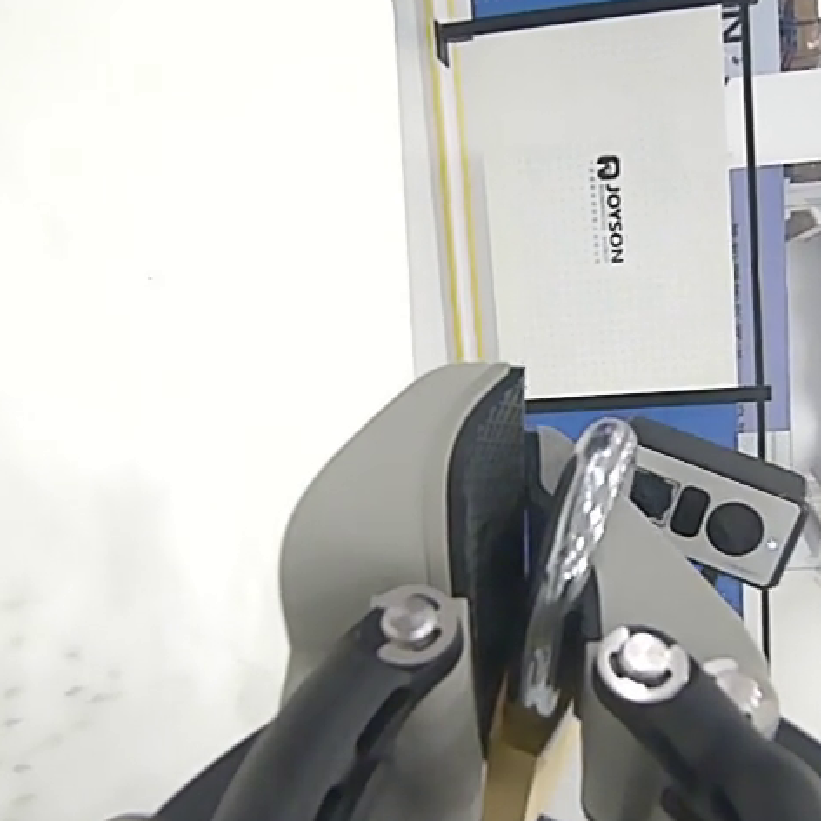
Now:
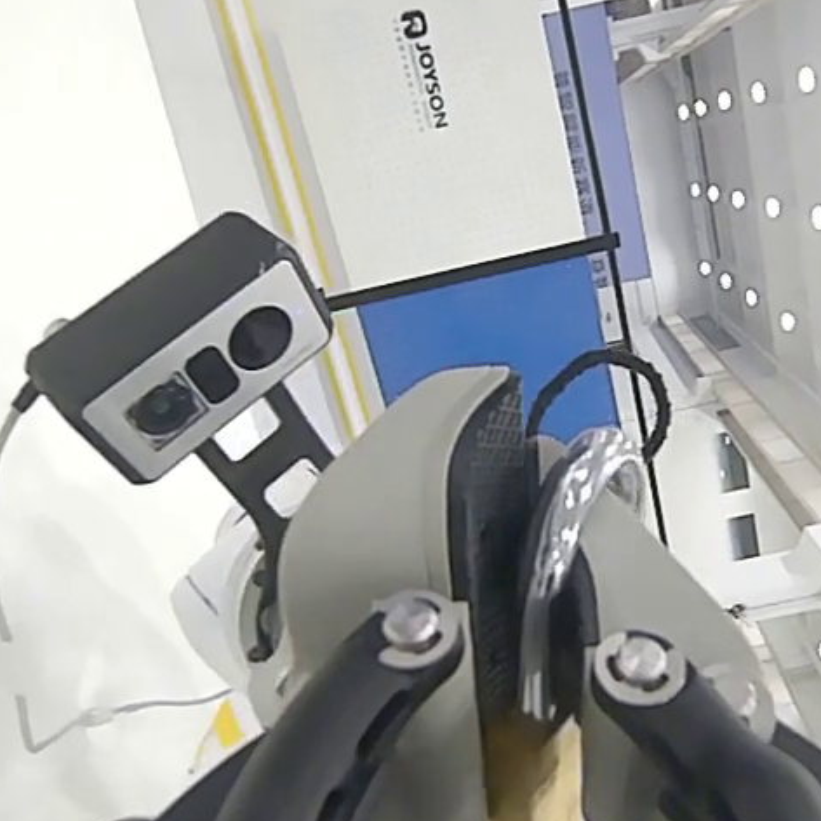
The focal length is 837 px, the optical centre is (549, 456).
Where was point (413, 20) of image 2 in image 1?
[607, 163]
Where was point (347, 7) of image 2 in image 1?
[549, 146]
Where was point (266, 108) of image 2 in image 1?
[459, 222]
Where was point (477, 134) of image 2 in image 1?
[649, 273]
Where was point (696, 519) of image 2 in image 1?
[799, 685]
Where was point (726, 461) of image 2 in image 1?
out of view
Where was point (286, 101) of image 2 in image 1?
[477, 219]
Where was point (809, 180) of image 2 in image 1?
out of view
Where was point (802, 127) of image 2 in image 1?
out of view
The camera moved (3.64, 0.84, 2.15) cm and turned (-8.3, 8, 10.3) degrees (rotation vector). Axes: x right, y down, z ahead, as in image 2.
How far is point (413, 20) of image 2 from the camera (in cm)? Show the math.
Same point in image 1: (607, 163)
Lens distortion: small
With the camera's turn undone = (607, 163) rotated by (8.3, -8, -10.3) degrees = (422, 22)
Parallax in x = 422 − 413 = 9 px, too small to triangulate
Depth by eye ≈ 290.3 cm
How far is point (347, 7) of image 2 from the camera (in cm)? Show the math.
Same point in image 1: (549, 146)
Lens distortion: small
With the camera's turn undone = (549, 146) rotated by (8.3, -8, -10.3) degrees = (356, 10)
Parallax in x = 356 − 347 = 9 px, too small to triangulate
Depth by eye ≈ 288.6 cm
